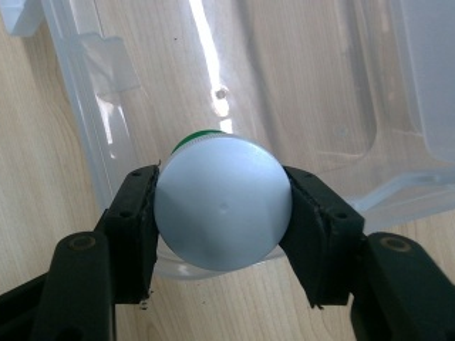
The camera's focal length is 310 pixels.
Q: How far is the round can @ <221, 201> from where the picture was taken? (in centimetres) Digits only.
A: 8.3
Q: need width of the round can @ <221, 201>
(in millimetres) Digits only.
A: 38
